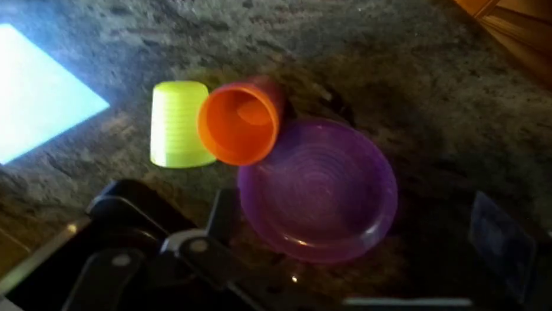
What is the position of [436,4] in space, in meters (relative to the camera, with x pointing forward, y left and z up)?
(0.420, -0.155, 0.145)

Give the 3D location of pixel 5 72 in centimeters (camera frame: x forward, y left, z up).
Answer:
(55.7, 35.0, 10.7)

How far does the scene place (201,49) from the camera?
0.488 metres

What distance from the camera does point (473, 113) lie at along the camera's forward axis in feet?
1.483

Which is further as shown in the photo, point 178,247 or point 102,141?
point 102,141

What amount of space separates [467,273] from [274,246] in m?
0.237

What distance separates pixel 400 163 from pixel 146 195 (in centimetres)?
32.2

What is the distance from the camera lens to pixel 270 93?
0.432m

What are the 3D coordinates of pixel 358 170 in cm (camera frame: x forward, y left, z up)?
(49.7, -9.4, -1.7)

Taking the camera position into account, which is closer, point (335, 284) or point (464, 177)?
point (464, 177)

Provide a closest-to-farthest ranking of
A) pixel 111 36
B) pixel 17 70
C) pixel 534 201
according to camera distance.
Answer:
1. pixel 534 201
2. pixel 111 36
3. pixel 17 70

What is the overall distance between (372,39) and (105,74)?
0.319 metres

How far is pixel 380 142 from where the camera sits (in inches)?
19.19

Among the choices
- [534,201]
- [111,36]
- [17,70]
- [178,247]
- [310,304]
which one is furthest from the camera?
[17,70]

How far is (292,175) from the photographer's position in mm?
517

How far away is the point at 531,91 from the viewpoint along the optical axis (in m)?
0.432

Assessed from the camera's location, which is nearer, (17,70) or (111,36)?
(111,36)

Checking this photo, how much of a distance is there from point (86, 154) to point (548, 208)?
1.861ft

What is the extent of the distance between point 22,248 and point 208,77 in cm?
44.2

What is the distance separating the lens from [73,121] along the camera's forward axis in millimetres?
565

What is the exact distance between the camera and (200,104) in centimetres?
47.2

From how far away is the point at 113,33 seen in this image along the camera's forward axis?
1.650ft

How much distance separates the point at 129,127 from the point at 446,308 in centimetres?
51.3
